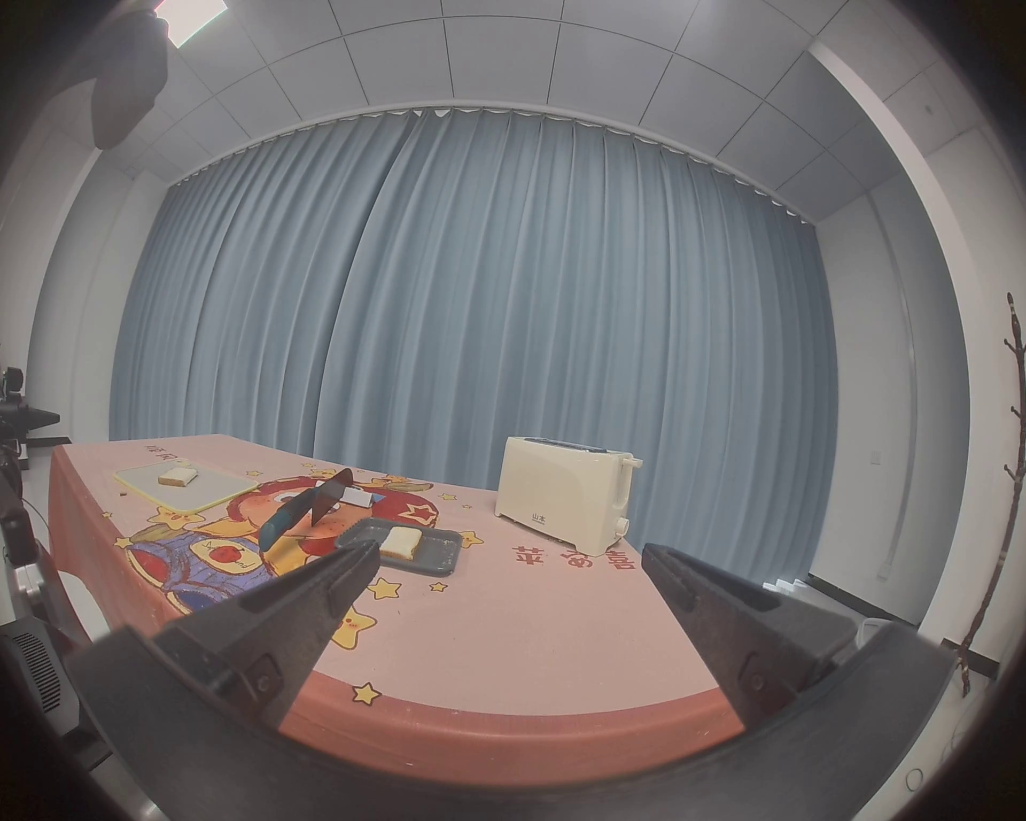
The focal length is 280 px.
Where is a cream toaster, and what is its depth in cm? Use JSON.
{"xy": [568, 492], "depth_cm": 42.4}
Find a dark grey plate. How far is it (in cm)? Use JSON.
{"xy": [440, 548], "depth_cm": 35.4}
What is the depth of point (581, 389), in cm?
121.4
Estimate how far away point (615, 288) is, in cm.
120.8
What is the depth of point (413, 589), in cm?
25.6
